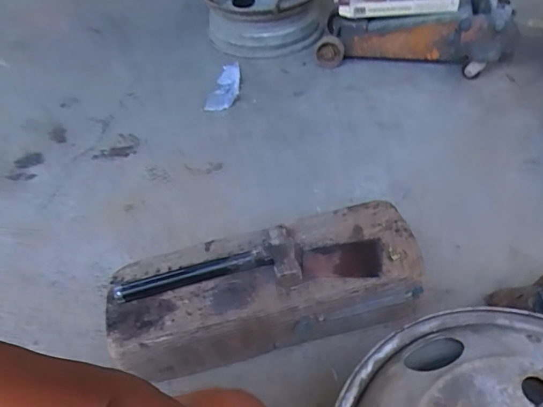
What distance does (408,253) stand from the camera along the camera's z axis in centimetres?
65.7

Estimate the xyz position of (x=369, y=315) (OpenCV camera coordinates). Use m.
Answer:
(0.161, 0.185, 0.696)

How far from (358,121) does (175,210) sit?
0.522 metres

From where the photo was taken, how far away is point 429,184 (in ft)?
3.287

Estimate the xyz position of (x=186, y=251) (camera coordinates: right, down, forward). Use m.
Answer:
(-0.139, 0.079, 0.691)

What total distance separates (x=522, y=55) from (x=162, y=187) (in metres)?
1.106

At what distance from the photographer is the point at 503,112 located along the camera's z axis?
1.143 m

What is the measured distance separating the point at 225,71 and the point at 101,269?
0.734 meters

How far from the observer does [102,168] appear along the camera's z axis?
1.031 m

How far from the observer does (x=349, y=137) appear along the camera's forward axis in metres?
1.050

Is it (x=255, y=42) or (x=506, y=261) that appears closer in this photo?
(x=506, y=261)

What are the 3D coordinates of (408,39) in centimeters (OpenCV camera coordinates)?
(41.9, -50.1, 128.8)

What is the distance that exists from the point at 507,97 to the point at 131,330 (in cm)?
112.8

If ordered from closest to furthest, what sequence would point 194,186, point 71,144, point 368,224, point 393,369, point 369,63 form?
point 393,369 → point 368,224 → point 194,186 → point 71,144 → point 369,63

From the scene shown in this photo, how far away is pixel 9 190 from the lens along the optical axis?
3.310 feet

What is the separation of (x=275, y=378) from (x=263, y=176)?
0.451 m

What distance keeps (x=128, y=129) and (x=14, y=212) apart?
1.127 ft

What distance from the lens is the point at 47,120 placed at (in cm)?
115.5

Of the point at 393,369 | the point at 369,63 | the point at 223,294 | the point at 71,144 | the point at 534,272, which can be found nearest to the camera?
the point at 393,369

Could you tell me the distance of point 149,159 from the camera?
1092 mm

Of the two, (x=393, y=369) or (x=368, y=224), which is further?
(x=368, y=224)

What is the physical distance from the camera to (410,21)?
4.166 ft
